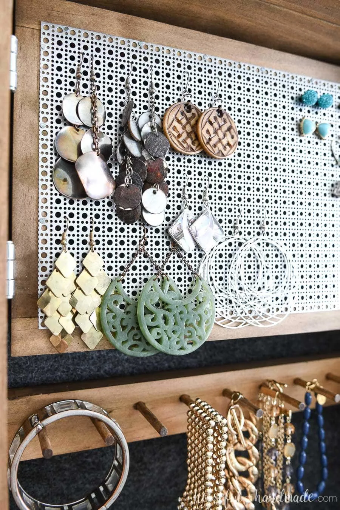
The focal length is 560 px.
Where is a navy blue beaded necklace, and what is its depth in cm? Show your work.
Pixel: (304, 447)
Endpoints: (307, 387), (311, 499)
Size in pixels = sqrt((311 - 307)**2 + (499 - 387)**2) = 112 px
Physical size ~ 7.8 cm
Depth = focal length * physical size / size in pixels = 560 * 7.8 / 112 = 39.0 cm
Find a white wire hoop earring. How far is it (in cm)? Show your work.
Pixel: (220, 278)
Endpoints: (226, 327), (239, 207)
Size in pixels = sqrt((239 - 226)**2 + (327 - 207)**2) = 121 px
Physical size ~ 7.6 cm
Depth = focal length * physical size / size in pixels = 560 * 7.6 / 121 = 35.2 cm
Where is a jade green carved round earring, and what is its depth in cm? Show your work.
Pixel: (125, 314)
Endpoints: (125, 353), (144, 227)
Size in pixels = sqrt((144 - 125)**2 + (353 - 227)**2) = 127 px
Physical size ~ 7.3 cm
Depth = focal length * physical size / size in pixels = 560 * 7.3 / 127 = 32.2 cm
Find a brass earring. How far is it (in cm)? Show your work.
Pixel: (60, 298)
Endpoints: (57, 349), (65, 218)
Size in pixels = sqrt((65 - 57)**2 + (349 - 218)**2) = 131 px
Physical size ~ 7.2 cm
Depth = focal length * physical size / size in pixels = 560 * 7.2 / 131 = 30.8 cm
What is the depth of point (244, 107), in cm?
36.4
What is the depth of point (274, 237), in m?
0.372
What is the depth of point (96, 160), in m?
0.312
